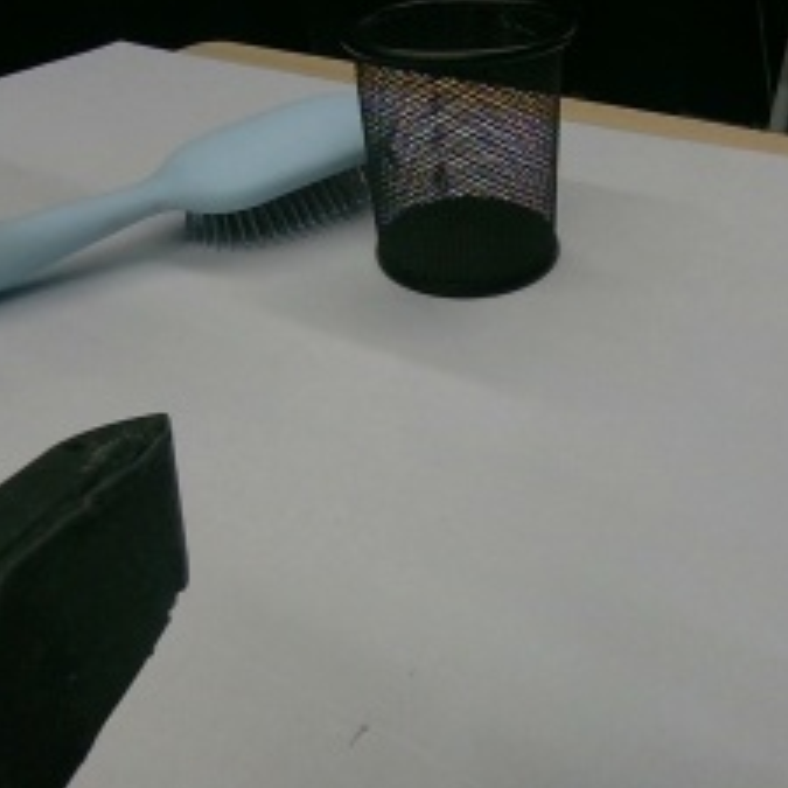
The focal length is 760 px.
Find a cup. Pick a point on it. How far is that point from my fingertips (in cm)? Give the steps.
Where the fingertips would meet: at (541, 434), depth ≈ 11.2 cm
Cup: at (453, 57), depth ≈ 25.6 cm
Forward = object depth − fingertip depth = 25.6 − 11.2 = 14.4 cm
Right of the fingertips ≈ -1.8 cm
Down from the fingertips ≈ -11.8 cm
Total distance = √(forward² + right² + down²) = √(14.4² + (-1.8)² + (-11.8)²) = 18.7 cm
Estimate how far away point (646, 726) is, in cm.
17.9
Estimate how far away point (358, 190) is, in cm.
40.0
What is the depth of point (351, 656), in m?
0.20
